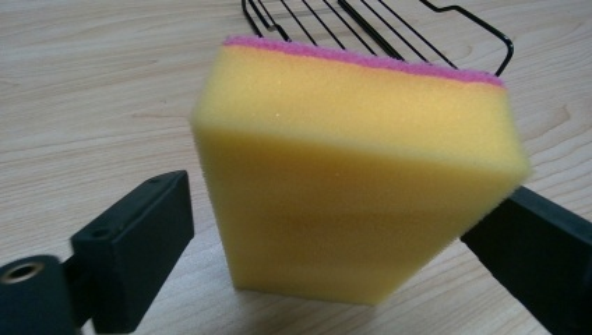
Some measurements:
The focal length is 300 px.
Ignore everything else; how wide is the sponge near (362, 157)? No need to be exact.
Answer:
Maybe 7 cm.
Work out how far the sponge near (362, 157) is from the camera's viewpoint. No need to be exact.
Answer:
Approximately 6 cm.
